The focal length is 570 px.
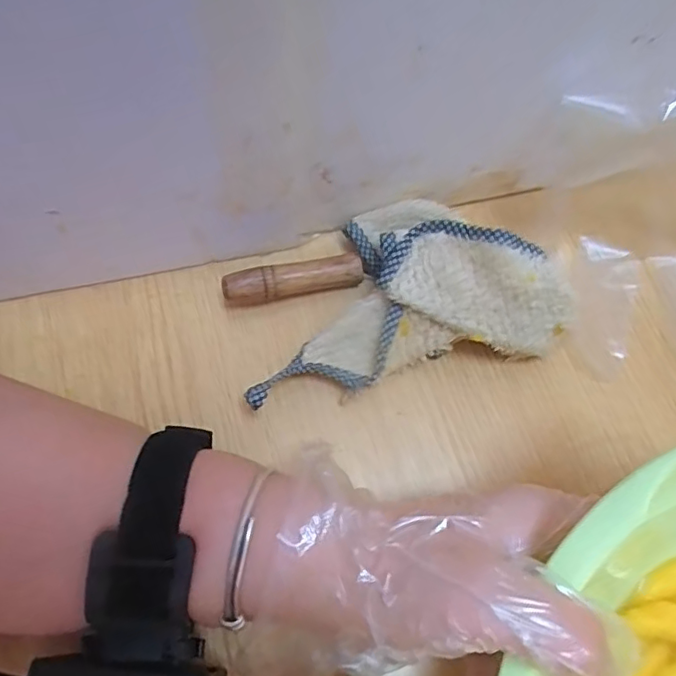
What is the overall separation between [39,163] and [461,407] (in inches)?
9.06

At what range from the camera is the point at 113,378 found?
0.965ft

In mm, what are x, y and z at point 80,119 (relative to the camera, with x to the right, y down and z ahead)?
(-102, -87, 226)

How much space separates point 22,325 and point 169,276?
8.0cm

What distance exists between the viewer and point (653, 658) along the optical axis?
0.720 feet

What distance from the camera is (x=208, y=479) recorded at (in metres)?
0.221

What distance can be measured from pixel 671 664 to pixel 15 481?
25.5cm

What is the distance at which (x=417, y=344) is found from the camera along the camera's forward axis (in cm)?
28.7

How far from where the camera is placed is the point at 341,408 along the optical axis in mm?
294

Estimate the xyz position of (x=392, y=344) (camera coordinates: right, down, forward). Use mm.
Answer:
(28, 3, 289)

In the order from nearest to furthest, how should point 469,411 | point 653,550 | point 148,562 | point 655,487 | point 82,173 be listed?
point 655,487, point 148,562, point 653,550, point 82,173, point 469,411

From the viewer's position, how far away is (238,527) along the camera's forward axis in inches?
8.16

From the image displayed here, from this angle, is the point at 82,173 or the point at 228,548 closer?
the point at 228,548

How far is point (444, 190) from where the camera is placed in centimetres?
32.3

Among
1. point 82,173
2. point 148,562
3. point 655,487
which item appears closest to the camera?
point 655,487

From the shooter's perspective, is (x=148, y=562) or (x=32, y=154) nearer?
(x=148, y=562)

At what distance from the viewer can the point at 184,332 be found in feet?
0.998

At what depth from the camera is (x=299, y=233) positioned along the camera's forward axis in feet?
1.059

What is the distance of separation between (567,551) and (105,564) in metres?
0.156

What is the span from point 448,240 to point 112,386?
0.187 metres

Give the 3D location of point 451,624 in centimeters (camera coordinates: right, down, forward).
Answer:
(3.4, 8.6, 17.1)

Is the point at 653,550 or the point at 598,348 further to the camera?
the point at 598,348
